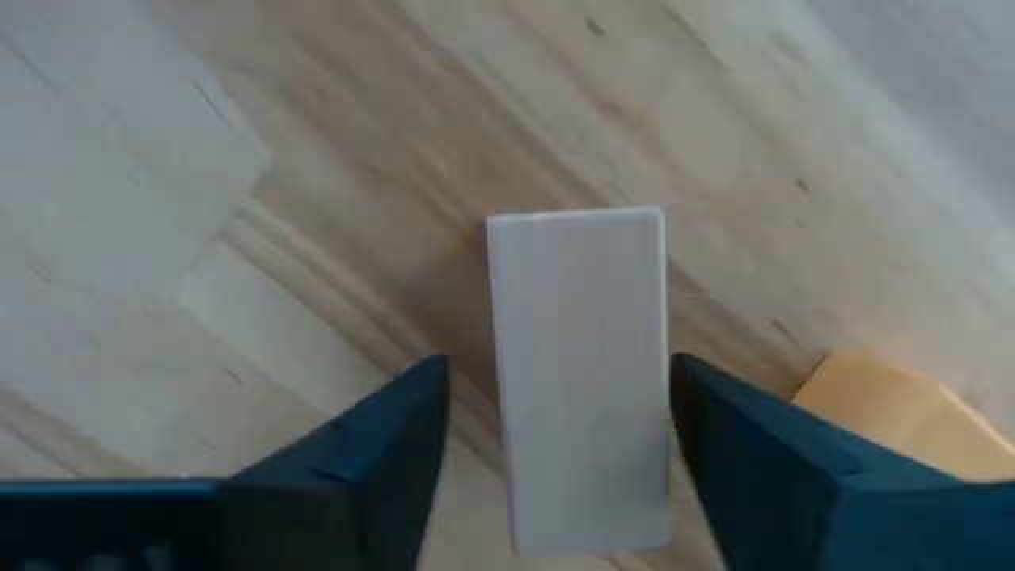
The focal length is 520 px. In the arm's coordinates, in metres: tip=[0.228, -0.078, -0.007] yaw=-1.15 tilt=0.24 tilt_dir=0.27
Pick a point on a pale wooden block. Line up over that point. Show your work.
Pale wooden block: at (574, 318)
Spot straight below the gripper: (567, 375)
Gap right in the picture: about -0.002 m
Gap up in the picture: about 0.016 m
Picture right, in the arm's axes = (cos(yaw), sin(yaw)) = (cos(-1.15), sin(-1.15)) = (0.408, -0.913)
Picture up, in the arm's axes = (-sin(yaw), cos(yaw)) = (0.913, 0.408)
Move = gap right * picture right + gap up * picture up = -0.002 * (0.408, -0.913) + 0.016 * (0.913, 0.408) = (0.014, 0.008) m
Goal = tip + move = (0.228, -0.078) + (0.014, 0.008) = (0.242, -0.070) m
Distance to move = sqrt(0.014^2 + 0.008^2) = 0.016 m
Lined up to begin with (within 0.02 m)? 0.016 < 0.02, so yes
